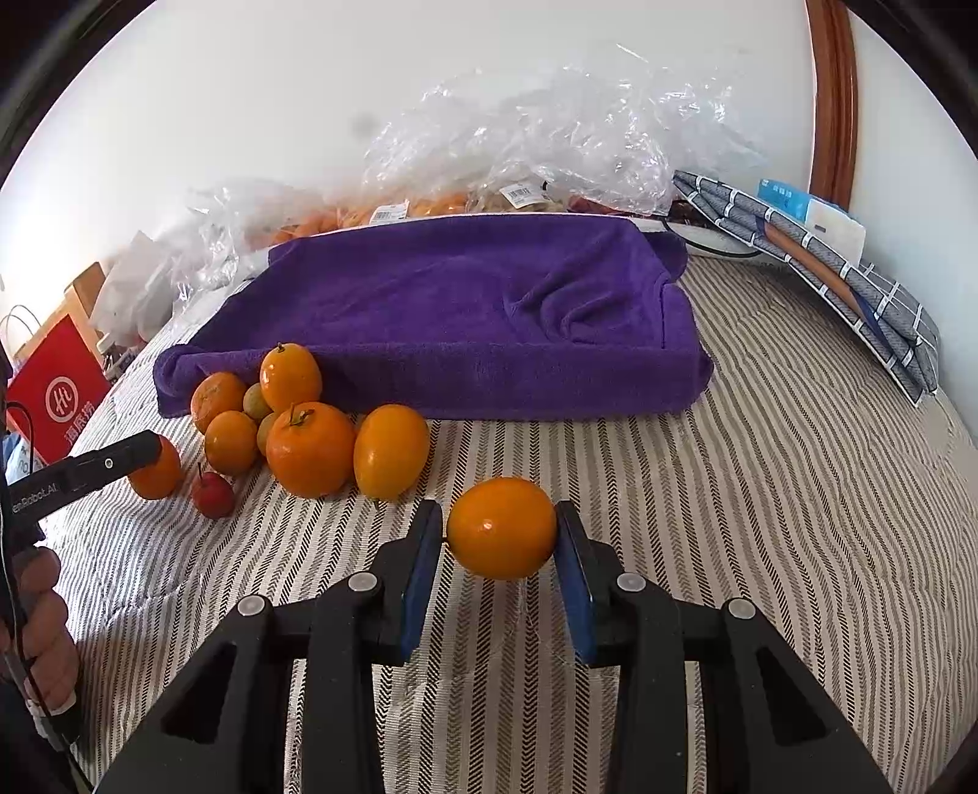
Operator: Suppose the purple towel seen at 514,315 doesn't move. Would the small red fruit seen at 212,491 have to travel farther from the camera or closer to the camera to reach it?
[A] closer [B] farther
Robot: [B]
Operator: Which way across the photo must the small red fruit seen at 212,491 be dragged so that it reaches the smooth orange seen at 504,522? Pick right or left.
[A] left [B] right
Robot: [B]
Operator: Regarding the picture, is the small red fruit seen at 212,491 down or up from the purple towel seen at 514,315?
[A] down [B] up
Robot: [A]
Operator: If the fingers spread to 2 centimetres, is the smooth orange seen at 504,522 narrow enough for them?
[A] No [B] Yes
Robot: [A]
